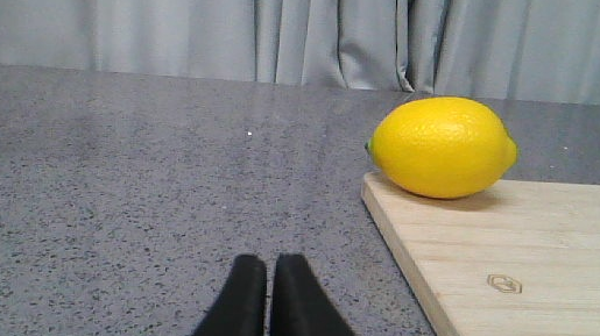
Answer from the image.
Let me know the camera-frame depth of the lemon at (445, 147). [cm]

I'd say 34.6 cm.

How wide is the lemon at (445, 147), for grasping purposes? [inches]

Something like 2.8 in.

